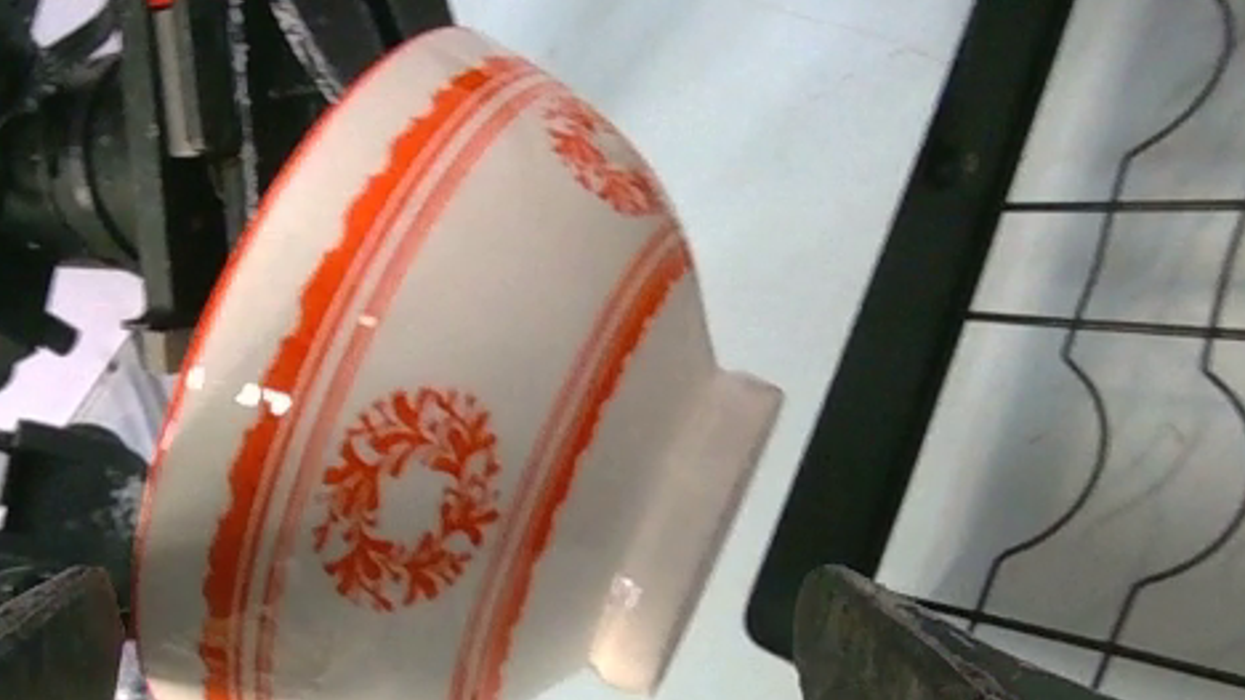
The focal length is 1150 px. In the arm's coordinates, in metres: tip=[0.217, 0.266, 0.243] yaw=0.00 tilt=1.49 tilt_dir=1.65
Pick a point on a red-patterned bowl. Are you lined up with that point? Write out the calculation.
Red-patterned bowl: at (461, 445)
Spot straight below the gripper: (453, 583)
Gap right in the picture ≈ 0.012 m
Gap up in the picture ≈ 0.011 m
Picture right, in the arm's axes = (cos(yaw), sin(yaw)) = (cos(0.00), sin(0.00)) = (1.000, 0.000)
Picture up, in the arm's axes = (-sin(yaw), cos(yaw)) = (0.000, 1.000)
Move = gap right × picture right + gap up × picture up = 0.012 × (1.000, 0.000) + 0.011 × (0.000, 1.000) = (0.012, 0.011) m
Target = tip + move = (0.217, 0.266) + (0.012, 0.011) = (0.229, 0.277) m
Length of the move = √(0.012² + 0.011²) = 0.016 m
Lined up (within 0.02 m)? 0.016 < 0.02, so yes
